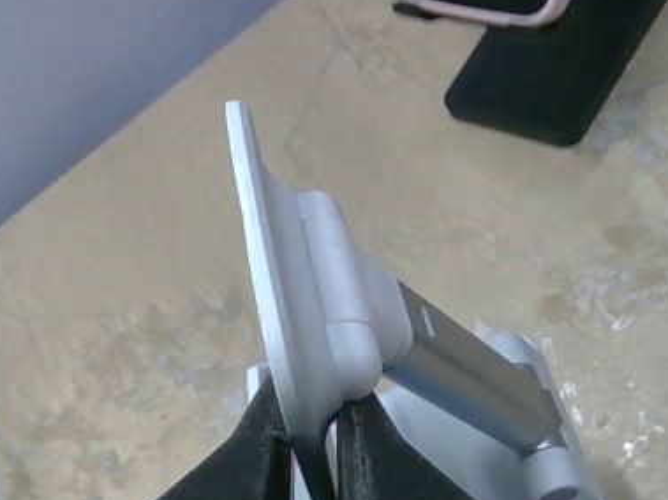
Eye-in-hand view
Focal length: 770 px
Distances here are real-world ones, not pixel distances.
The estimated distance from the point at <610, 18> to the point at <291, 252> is 264 mm.
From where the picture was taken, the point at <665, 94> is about 318 mm away.
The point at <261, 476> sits 91 mm from the camera.
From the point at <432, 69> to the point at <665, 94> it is 115 mm.
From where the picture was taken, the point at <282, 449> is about 102 mm away.
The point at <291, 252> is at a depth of 133 mm.
